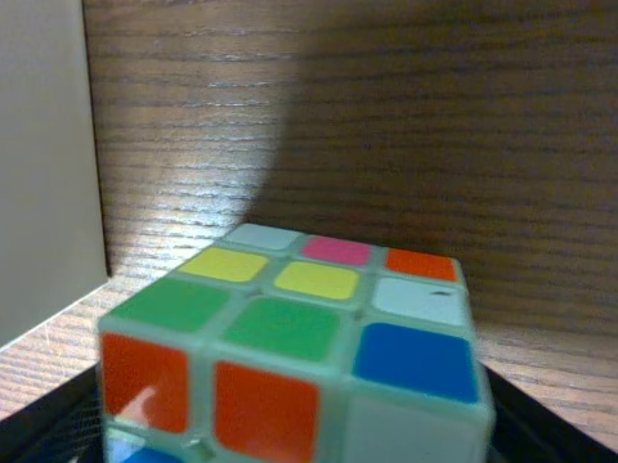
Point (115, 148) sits 113 mm from the camera.
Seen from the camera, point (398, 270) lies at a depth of 91 mm.
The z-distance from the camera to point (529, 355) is 106 mm.
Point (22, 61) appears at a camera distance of 88 mm.
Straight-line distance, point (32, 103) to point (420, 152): 90 mm.
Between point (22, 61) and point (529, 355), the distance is 137 mm.
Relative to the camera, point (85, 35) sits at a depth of 106 mm.
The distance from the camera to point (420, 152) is 98 mm.
